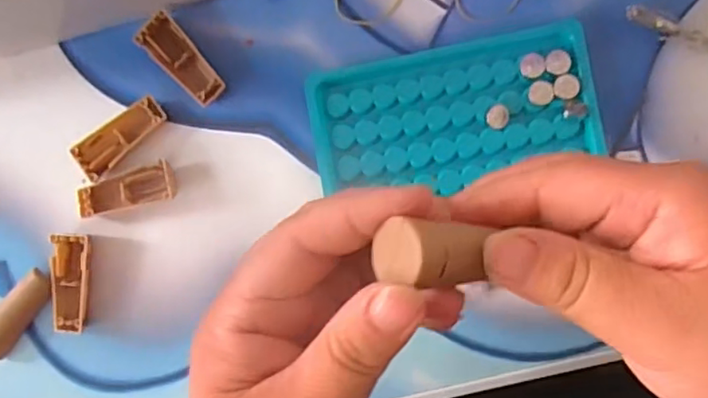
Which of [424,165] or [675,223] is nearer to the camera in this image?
[675,223]

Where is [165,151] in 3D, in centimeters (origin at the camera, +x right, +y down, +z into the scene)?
(-9.5, -2.4, 30.1)

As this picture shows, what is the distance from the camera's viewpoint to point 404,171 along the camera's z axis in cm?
29.6

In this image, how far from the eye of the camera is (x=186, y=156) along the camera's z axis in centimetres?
30.2

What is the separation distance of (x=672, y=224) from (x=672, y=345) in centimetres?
3.3

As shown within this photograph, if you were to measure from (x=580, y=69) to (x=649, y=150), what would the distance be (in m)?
0.050

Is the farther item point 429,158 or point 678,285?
point 429,158

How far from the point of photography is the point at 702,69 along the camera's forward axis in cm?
28.8

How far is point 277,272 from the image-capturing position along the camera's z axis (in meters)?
0.183

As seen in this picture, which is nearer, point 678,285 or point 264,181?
point 678,285

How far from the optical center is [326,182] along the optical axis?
295mm

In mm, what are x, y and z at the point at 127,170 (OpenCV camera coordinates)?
(-113, -14, 299)

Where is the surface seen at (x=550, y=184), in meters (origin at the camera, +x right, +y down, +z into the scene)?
(0.060, -0.004, 0.189)

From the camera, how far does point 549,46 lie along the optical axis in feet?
0.964

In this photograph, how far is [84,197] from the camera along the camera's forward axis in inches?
11.78

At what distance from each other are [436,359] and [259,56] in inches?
6.89

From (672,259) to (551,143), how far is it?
128 mm

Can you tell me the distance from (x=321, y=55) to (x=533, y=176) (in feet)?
0.484

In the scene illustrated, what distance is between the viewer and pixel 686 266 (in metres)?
0.172

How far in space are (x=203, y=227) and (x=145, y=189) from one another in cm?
3.4

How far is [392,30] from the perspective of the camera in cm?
30.3
